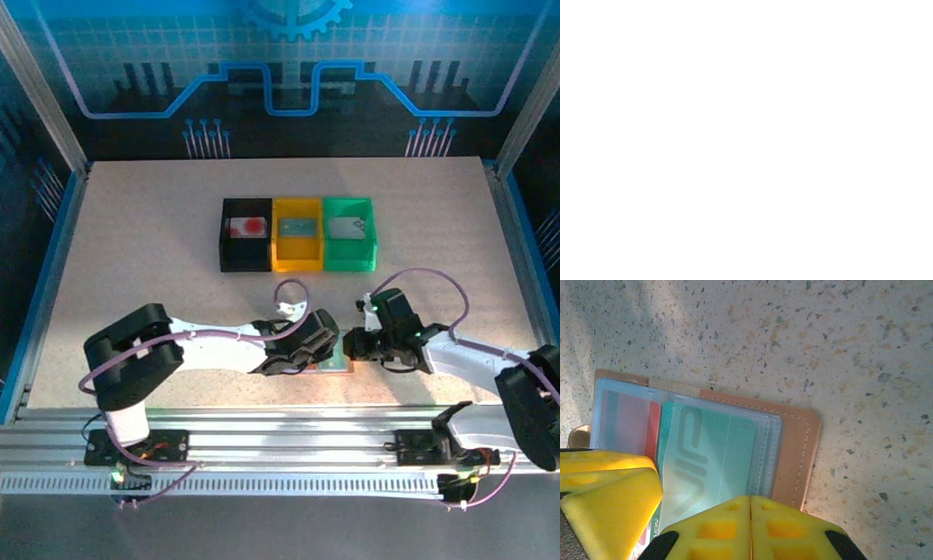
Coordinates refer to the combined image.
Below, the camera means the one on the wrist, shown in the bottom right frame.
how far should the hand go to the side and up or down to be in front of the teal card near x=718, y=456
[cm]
left by 1.5 cm; up by 1.2 cm
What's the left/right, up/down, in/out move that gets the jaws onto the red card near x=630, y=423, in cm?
left by 7.4 cm; up by 1.0 cm; forward by 5.7 cm
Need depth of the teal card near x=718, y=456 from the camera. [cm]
10.5 cm
